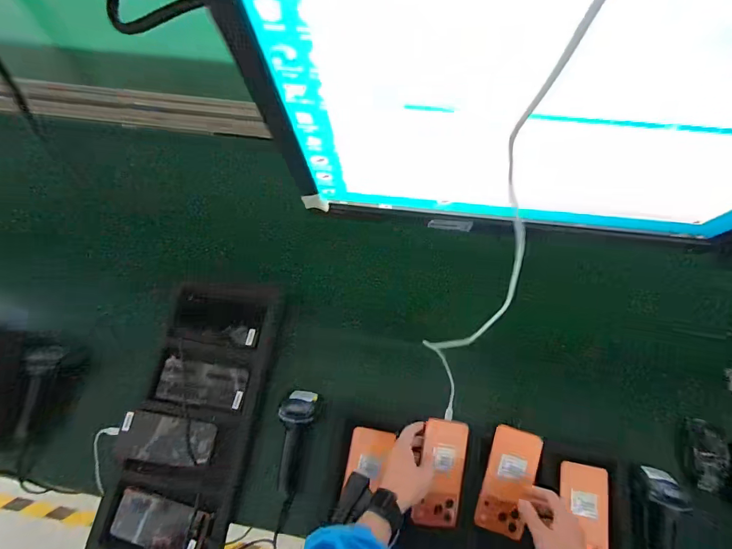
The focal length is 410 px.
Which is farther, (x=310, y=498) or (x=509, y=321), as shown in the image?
(x=509, y=321)

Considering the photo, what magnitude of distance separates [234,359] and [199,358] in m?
0.067

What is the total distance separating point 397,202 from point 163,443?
24.96 inches

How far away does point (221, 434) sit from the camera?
28.67 inches

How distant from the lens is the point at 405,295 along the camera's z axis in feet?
2.527

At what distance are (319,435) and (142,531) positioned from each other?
1.094ft

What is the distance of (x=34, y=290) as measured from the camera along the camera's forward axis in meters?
0.814

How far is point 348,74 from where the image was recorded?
21.7 cm

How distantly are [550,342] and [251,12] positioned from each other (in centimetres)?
75.9

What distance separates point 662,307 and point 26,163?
1.157 metres

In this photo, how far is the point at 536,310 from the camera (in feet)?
2.551

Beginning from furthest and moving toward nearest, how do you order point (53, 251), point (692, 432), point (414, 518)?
point (53, 251)
point (692, 432)
point (414, 518)

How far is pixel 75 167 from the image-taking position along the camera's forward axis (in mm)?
781

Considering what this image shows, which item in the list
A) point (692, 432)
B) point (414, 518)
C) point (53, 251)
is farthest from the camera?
point (53, 251)

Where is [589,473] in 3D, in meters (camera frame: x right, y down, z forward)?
(0.363, 0.324, 0.656)

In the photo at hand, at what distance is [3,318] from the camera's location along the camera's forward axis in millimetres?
761

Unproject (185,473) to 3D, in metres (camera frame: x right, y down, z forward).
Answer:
(-0.314, 0.346, 0.700)

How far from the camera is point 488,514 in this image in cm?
64.2

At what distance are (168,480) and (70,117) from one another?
0.668 meters

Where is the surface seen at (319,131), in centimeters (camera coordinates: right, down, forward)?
(-3.0, -9.3, 26.8)

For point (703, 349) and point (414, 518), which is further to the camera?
point (703, 349)

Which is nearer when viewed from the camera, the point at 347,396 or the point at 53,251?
the point at 347,396

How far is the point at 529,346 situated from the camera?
779mm
